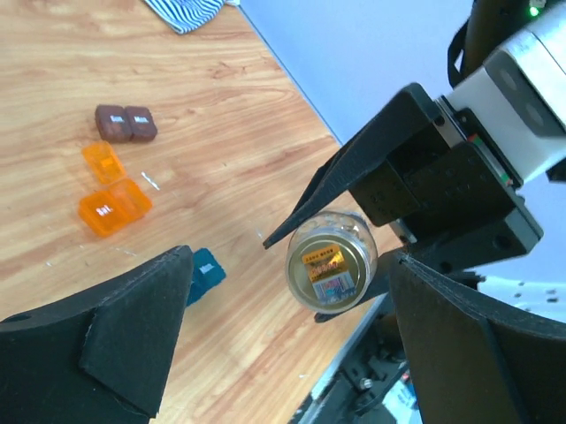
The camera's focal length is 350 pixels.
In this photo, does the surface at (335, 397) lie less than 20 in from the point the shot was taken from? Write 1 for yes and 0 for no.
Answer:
1
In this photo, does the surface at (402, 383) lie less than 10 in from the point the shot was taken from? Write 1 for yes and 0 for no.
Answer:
0
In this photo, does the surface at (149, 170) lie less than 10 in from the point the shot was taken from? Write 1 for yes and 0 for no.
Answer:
0
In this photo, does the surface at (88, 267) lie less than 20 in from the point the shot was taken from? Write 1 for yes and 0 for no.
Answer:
1
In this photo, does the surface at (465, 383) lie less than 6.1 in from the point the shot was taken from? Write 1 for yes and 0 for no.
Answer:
1
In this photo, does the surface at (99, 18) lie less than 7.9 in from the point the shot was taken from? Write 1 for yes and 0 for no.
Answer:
0
